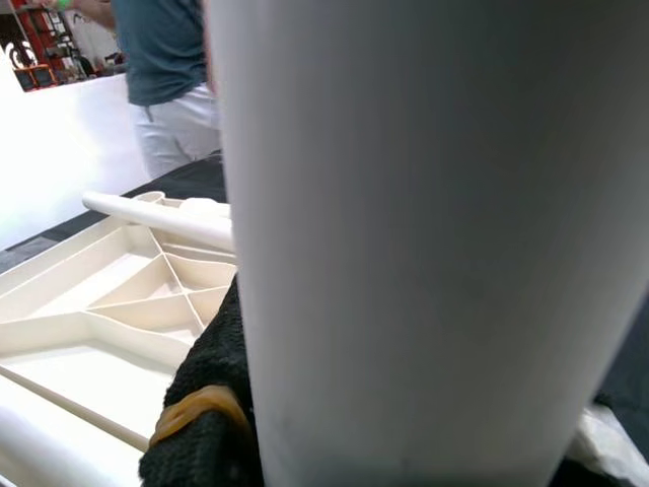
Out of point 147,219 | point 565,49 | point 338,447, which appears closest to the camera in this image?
point 565,49

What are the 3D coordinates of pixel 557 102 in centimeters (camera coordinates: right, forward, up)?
(2.3, 4.1, 1.3)

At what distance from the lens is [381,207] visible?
4.8cm

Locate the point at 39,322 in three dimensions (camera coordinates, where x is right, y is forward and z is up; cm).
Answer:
(-25.8, 36.8, -7.7)

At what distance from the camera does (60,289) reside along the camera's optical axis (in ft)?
1.434

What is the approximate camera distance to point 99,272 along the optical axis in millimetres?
467

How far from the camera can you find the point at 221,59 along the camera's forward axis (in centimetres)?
5.5

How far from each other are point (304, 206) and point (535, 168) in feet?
0.087

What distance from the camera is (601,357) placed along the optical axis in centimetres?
6.1

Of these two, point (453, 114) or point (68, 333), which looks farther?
point (68, 333)

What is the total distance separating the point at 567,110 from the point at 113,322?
38.8 centimetres

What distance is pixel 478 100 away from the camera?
0.042m

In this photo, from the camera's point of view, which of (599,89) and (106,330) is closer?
(599,89)

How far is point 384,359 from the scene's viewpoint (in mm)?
56

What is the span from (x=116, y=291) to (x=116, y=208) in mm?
213

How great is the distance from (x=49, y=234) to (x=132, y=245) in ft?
0.753

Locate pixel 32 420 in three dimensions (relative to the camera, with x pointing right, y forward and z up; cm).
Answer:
(-17.2, 24.0, -10.8)

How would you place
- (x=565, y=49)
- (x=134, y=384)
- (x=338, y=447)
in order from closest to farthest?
(x=565, y=49), (x=338, y=447), (x=134, y=384)

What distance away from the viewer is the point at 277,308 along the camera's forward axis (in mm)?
60

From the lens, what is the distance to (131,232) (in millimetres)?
519

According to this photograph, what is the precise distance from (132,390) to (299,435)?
286 mm

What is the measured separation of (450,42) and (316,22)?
14mm

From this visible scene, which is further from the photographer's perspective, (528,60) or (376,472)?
(376,472)
